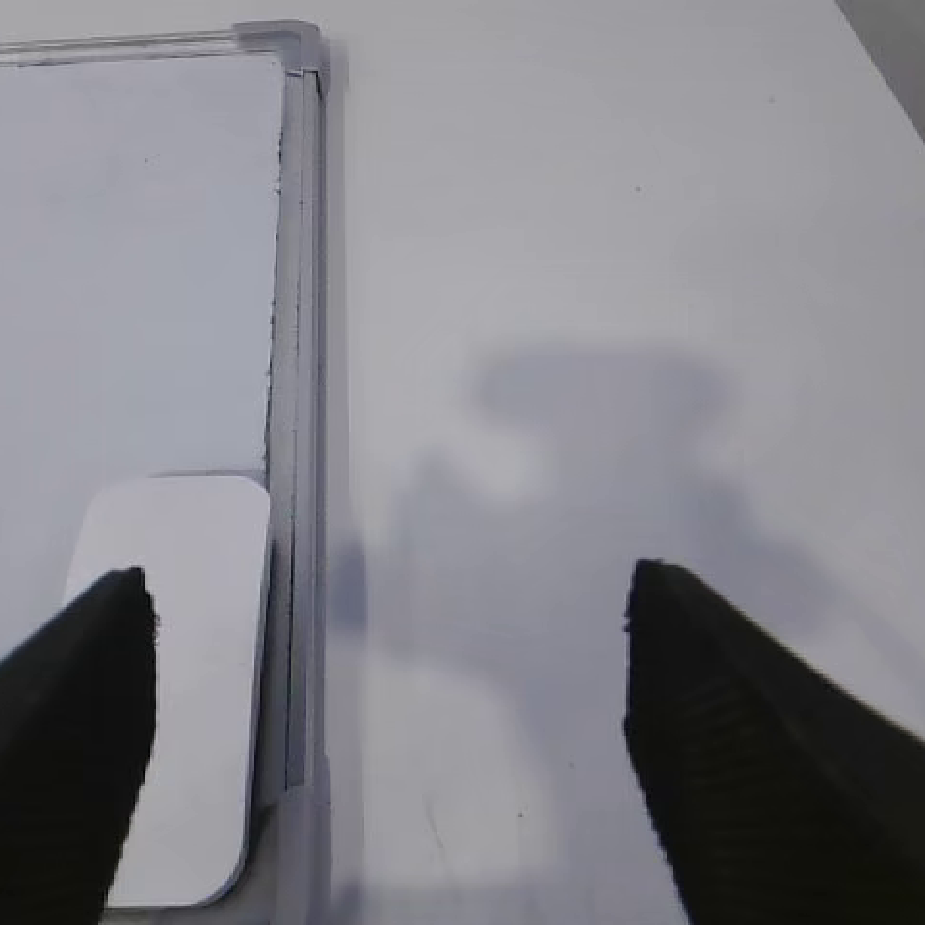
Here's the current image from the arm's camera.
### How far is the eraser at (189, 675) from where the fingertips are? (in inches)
Approx. 6.7 in

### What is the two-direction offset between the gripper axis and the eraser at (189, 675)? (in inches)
2.2 in left / 4.1 in down

